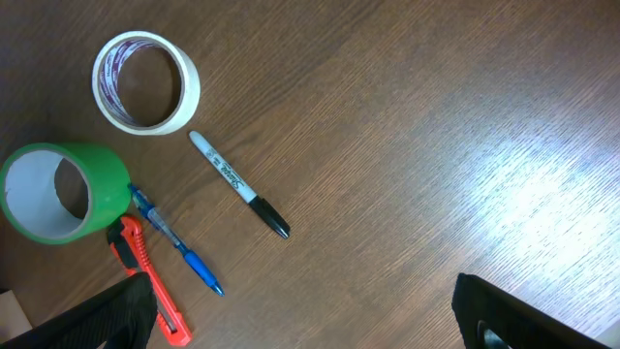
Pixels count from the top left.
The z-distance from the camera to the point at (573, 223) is 295 mm.
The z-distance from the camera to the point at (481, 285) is 83 mm.
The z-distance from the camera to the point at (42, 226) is 285 mm.
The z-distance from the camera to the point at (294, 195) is 308 mm.
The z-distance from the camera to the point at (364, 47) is 287 mm.
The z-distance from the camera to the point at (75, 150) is 271 mm.
